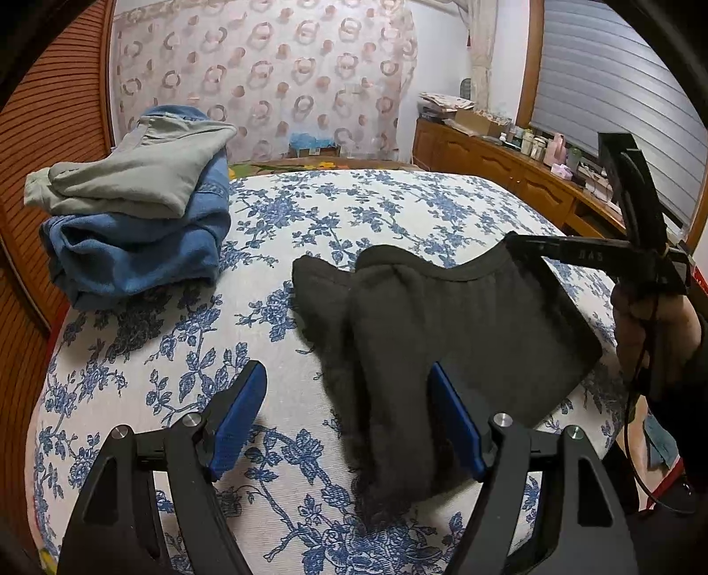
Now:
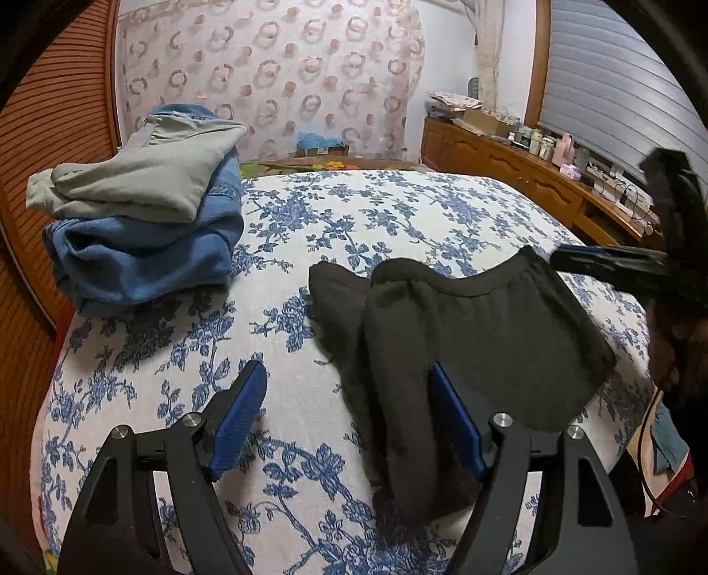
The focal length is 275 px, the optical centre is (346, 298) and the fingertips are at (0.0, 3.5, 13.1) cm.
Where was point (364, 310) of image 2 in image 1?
[348, 300]
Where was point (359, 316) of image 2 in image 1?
[341, 309]
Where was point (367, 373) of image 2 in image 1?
[354, 363]
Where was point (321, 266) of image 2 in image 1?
[304, 260]
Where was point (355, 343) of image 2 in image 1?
[336, 335]
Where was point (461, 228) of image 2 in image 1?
[445, 224]
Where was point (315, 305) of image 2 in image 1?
[298, 298]
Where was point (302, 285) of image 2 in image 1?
[286, 279]
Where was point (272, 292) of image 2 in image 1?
[258, 286]
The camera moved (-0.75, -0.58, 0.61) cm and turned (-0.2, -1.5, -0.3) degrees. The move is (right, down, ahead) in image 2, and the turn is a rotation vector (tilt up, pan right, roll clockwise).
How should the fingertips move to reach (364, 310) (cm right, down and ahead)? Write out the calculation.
Same point in image 1: (348, 300)
Lens distortion: small
Without the rotation = (348, 300) rotated by (0.2, 1.5, 0.3) degrees = (355, 299)
Parallax in y = 299 - 310 = -11 px
Pixels from centre = 299 - 298 = 1 px
Depth = (focal length * move down - pixels from centre * move ahead) / parallax = (275 * (-0.58) - 1 * 0.61) / (-11) = (-159.5 - 0.61) / (-11) = -160.11 / (-11) = 14.6 cm
Right of the camera = (x - centre x) * depth / focal length = (364 - 346) * 14.6 / 275 = 1.0 cm
Down from the camera = (y - centre y) * depth / focal length = (310 - 298) * 14.6 / 275 = 0.6 cm
Offset = (right, down, depth) - fingertips = (1.0, 0.6, 14.6) - (0.0, 3.5, 13.1) = (1.0, -2.9, 1.5) cm
Would closing now pinch that exact spot? no
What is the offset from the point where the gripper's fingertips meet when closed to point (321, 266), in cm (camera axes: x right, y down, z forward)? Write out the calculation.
Same point in image 1: (304, 260)
Lens distortion: small
Without the rotation = (304, 260) rotated by (0.2, 1.5, 0.3) degrees = (312, 259)
Parallax in x = 312 - 321 = -9 px, too small to triangulate
Estimated depth ≈ 19.2 cm
Right of the camera = (x - centre x) * depth / focal length = (321 - 346) * 19.2 / 275 = -1.7 cm
Down from the camera = (y - centre y) * depth / focal length = (266 - 298) * 19.2 / 275 = -2.2 cm
Offset = (right, down, depth) - fingertips = (-1.7, -2.2, 19.2) - (0.0, 3.5, 13.1) = (-1.7, -5.7, 6.1) cm
Would closing now pinch that exact spot? no
